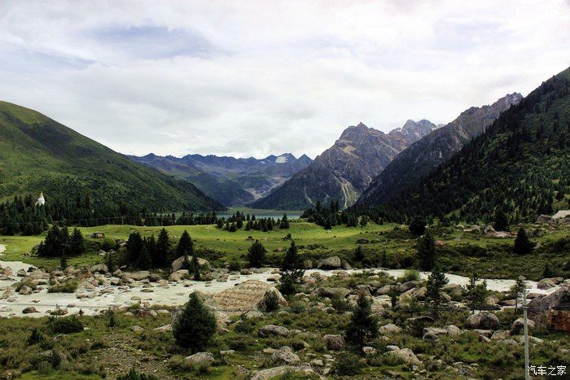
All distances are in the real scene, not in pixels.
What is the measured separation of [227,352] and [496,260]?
58.9 m

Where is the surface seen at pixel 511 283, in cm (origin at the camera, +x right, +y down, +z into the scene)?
(3396, 1402, 5531)

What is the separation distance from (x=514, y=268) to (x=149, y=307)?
189ft

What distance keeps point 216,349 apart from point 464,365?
1871 centimetres

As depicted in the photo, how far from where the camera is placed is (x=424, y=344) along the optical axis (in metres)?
30.0

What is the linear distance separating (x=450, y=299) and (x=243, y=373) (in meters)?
32.5

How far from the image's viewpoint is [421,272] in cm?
7075

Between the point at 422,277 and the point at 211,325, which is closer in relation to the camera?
the point at 211,325

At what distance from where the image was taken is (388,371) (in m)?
25.5

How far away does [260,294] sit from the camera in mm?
52125

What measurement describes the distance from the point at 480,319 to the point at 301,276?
35.5 metres

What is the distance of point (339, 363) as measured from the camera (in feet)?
85.7

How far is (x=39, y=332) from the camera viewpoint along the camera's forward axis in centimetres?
3291

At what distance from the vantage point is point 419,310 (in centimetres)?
3959

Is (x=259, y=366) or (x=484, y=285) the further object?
(x=484, y=285)

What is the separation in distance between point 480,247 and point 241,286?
164 ft

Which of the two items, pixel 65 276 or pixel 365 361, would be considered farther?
pixel 65 276

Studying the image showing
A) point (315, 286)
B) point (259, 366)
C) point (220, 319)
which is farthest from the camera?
point (315, 286)

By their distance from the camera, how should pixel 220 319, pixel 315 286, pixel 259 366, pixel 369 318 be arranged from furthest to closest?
pixel 315 286
pixel 220 319
pixel 369 318
pixel 259 366

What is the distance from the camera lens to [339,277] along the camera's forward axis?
67250mm

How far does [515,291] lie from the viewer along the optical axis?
44.5m

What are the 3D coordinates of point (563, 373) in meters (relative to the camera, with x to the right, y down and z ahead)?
(16.37, 10.84, 21.75)

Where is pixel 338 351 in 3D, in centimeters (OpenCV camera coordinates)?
(444, 1350, 3077)
